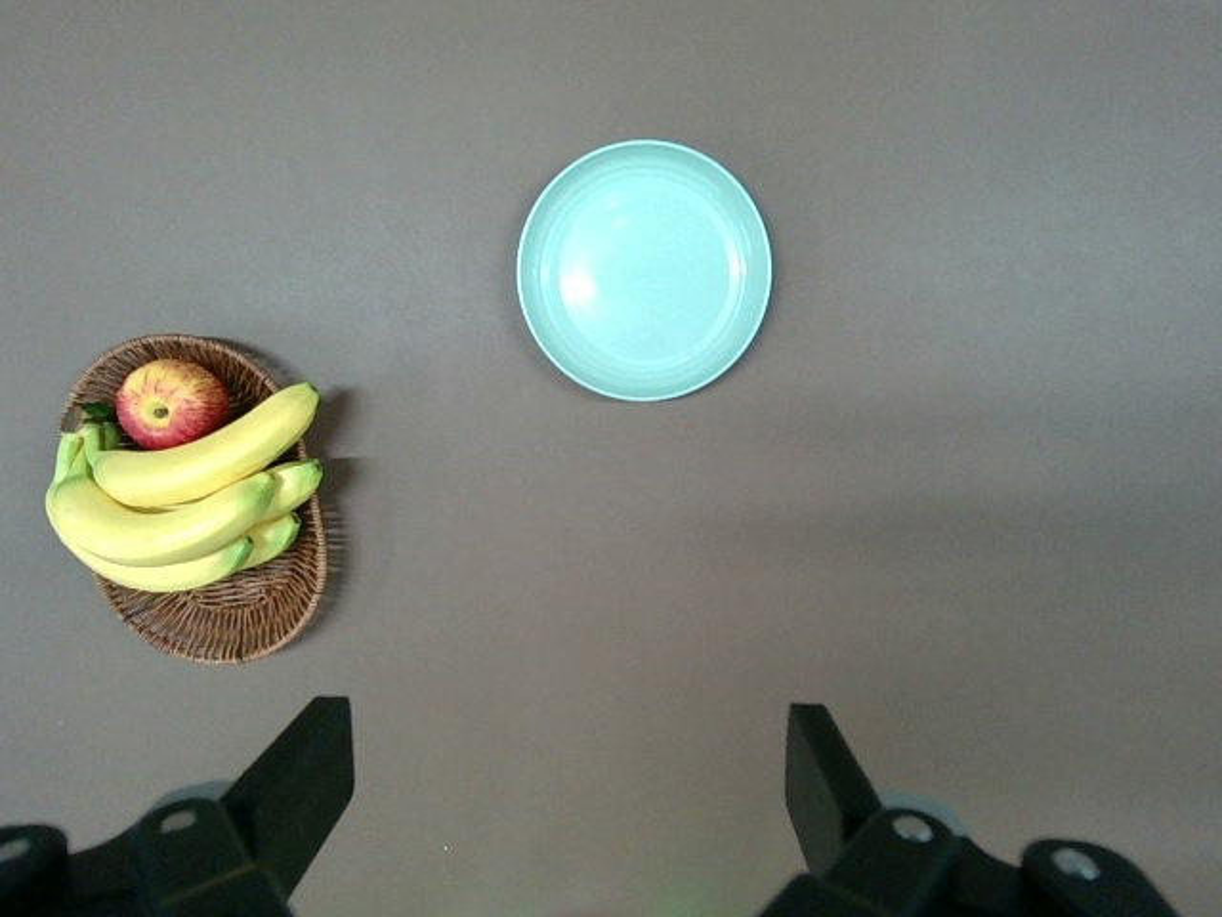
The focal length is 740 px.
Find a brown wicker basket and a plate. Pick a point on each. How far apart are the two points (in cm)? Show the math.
Brown wicker basket: at (239, 619), depth ≈ 64.8 cm
Plate: at (642, 253), depth ≈ 59.3 cm
Gap in the image plane ≈ 46.7 cm
Depth gap = 64.8 − 59.3 = 5.5 cm
Distance = √(gap in the image plane² + depth gap²) = √(46.7² + 5.5²) = 47.0 cm
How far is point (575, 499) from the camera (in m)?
0.634
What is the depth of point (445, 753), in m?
0.679
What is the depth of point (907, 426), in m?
0.618
